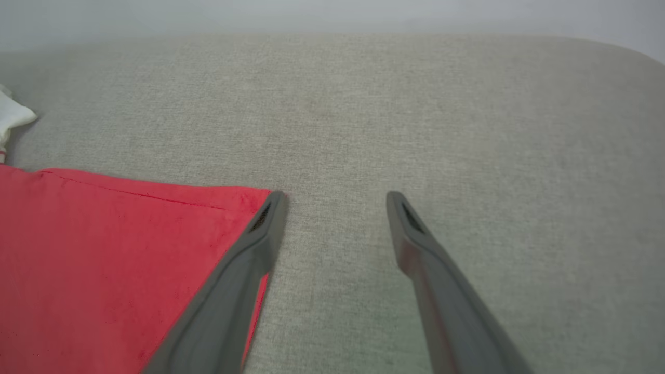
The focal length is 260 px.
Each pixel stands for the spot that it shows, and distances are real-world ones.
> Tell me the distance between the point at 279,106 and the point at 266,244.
0.159 m
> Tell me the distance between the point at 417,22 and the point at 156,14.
0.433 m
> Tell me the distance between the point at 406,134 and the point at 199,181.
0.157 m
